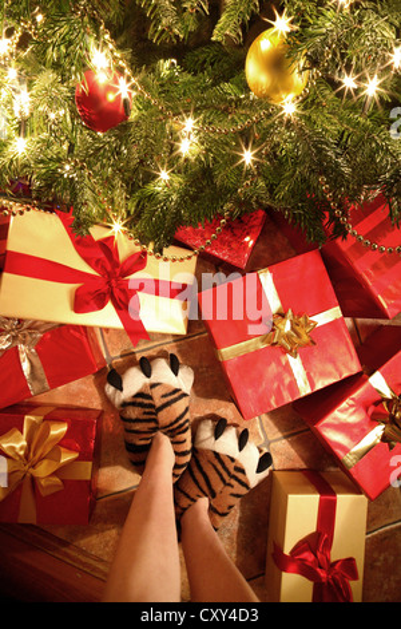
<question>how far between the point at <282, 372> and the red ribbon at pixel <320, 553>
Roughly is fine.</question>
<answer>0.36 m.</answer>
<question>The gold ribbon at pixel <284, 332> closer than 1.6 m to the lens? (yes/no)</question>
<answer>Yes.</answer>
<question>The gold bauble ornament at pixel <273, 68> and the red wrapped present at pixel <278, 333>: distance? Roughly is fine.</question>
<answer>0.45 m.</answer>
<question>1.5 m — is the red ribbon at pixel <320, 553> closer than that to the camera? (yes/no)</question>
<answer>Yes.</answer>
